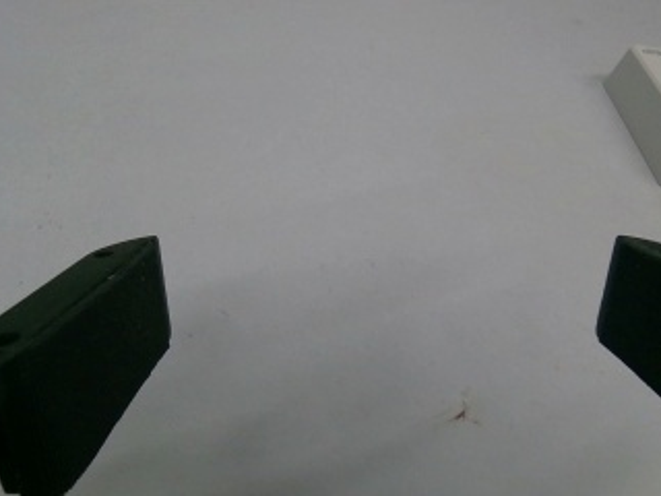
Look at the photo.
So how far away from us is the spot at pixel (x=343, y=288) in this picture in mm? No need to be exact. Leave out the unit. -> 151
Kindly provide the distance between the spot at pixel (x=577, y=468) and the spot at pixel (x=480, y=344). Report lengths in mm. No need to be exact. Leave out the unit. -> 44
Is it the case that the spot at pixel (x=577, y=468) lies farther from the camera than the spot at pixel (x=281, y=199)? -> no
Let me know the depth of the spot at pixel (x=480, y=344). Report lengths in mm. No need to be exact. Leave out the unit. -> 146
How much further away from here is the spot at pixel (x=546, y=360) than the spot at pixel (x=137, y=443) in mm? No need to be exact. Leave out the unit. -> 28
